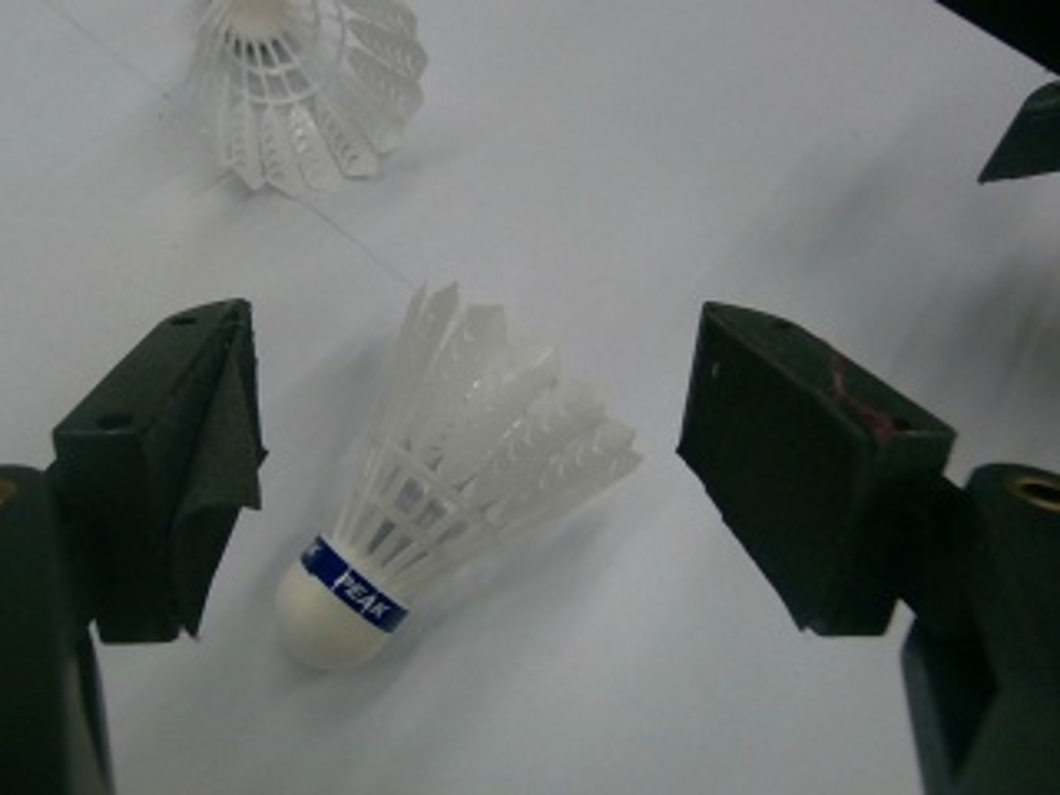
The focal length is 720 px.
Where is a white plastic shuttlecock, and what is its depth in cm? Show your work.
Location: (306, 67)
Endpoints: (200, 97), (419, 97)
Apparent size = 419 - 200 = 219 px
Physical size ≈ 6.7 cm
Distance = focal length * physical size / apparent size = 720 * 6.7 / 219 = 22.0 cm
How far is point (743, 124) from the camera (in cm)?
25.8
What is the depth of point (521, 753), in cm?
16.0
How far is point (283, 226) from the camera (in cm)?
20.5
